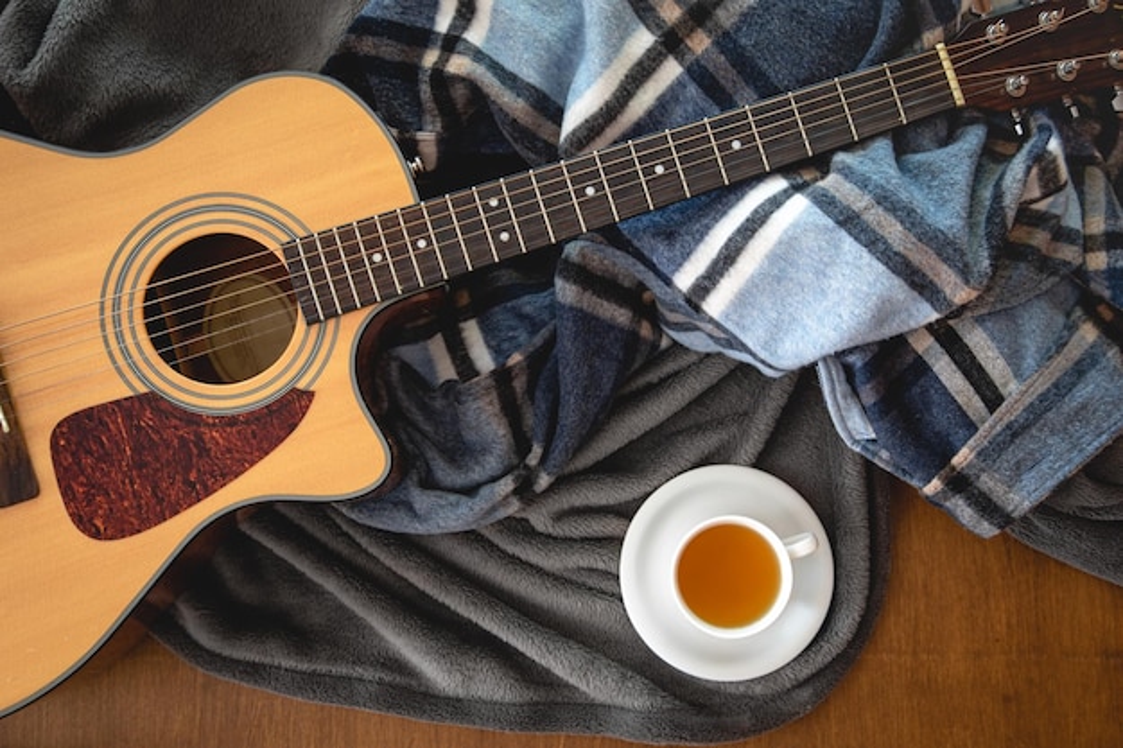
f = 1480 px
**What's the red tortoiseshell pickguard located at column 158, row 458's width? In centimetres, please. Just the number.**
8.0

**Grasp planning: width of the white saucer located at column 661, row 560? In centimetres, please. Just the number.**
14.7

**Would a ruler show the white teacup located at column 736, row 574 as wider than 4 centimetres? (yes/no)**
Yes.

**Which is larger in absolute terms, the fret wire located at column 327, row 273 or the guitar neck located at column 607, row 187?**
guitar neck

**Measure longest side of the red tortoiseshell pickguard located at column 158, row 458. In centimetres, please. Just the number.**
16.6

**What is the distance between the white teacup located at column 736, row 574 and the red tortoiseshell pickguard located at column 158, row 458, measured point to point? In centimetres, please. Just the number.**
39.0

